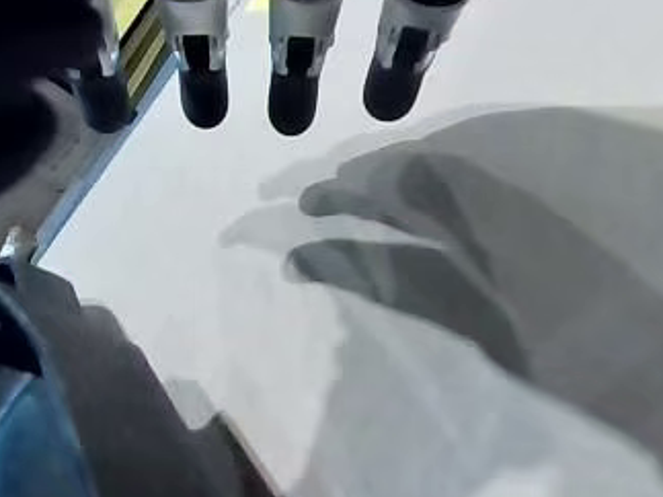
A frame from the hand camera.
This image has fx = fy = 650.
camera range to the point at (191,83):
156 mm.
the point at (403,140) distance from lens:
208 mm.
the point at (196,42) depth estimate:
141 mm.
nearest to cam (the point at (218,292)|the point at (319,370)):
The point at (319,370).
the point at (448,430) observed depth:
155 mm.
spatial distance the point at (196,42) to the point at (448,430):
104 mm.
